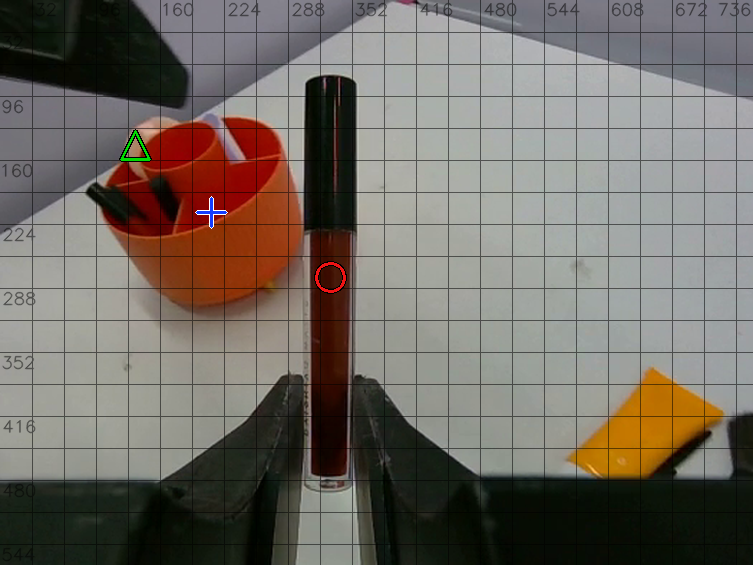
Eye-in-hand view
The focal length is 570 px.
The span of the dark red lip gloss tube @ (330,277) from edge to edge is 0.5 inches.
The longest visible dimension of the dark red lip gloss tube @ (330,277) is 4.1 inches.
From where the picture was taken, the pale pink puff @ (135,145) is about 18.0 inches away.
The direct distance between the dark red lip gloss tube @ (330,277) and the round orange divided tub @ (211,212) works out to 12.0 inches.
